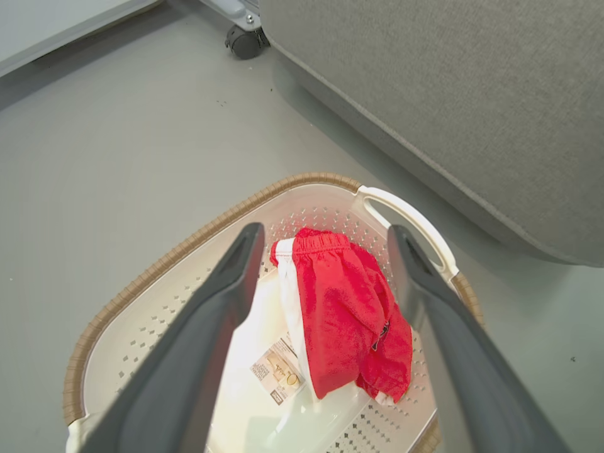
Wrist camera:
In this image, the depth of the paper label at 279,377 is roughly thirty-six centimetres.
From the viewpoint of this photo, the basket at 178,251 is twenty-seven centimetres away.
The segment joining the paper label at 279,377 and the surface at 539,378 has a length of thirty-two centimetres.
